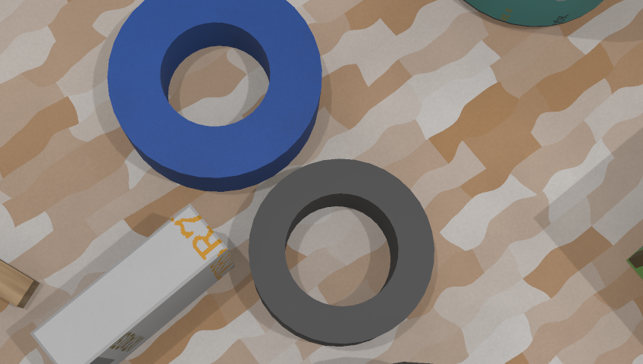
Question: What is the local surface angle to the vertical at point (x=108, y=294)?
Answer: 90°

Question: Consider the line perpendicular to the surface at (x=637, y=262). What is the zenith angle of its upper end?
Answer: 90°

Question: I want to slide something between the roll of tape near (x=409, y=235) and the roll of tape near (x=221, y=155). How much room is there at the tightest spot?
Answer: 0.6 centimeters

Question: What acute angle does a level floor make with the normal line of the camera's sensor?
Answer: 77°

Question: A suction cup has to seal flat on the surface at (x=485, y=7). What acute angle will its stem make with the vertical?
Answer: 90°

